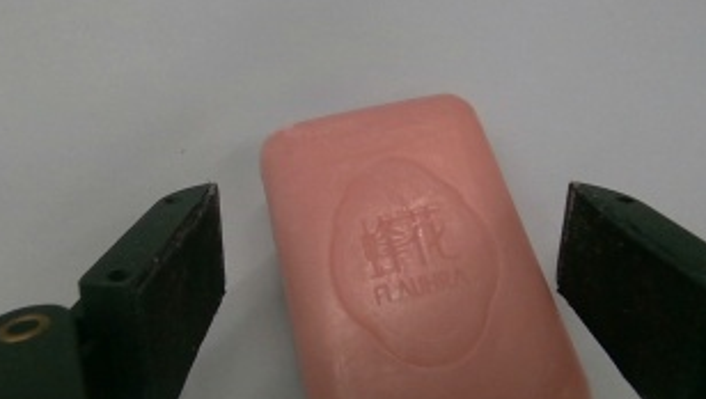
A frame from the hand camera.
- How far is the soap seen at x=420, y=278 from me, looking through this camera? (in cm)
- 9.8cm or so.
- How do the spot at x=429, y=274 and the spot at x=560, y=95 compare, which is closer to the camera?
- The spot at x=429, y=274, it seems.
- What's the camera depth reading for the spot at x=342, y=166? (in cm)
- 10.8cm or so.
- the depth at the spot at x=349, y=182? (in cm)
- Around 10.6cm.
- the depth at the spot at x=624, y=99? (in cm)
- 15.0cm or so.
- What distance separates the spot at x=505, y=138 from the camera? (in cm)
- About 14.4cm.
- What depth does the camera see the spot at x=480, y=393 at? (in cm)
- Depth: 9.1cm.
